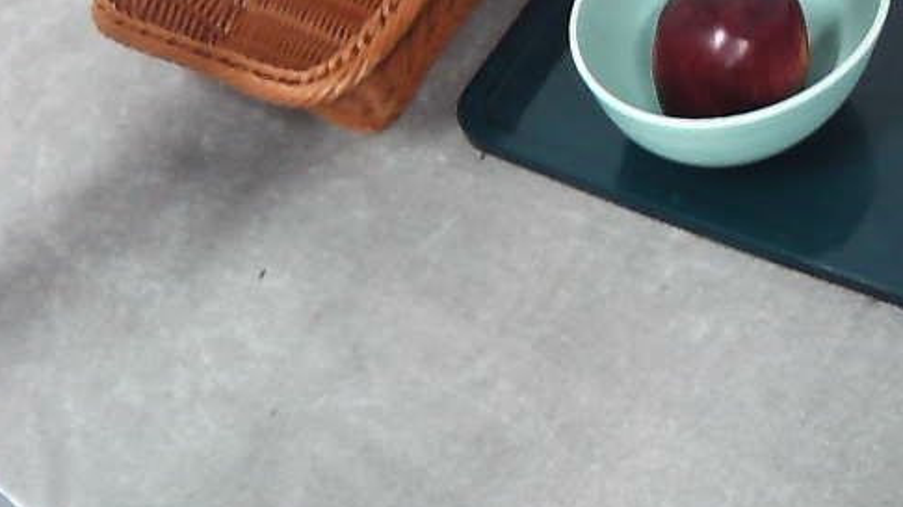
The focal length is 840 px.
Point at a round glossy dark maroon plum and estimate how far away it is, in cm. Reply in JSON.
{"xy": [729, 43], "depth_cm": 31.5}
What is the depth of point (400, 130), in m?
0.43
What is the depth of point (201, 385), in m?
0.39
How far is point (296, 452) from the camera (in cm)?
36.4
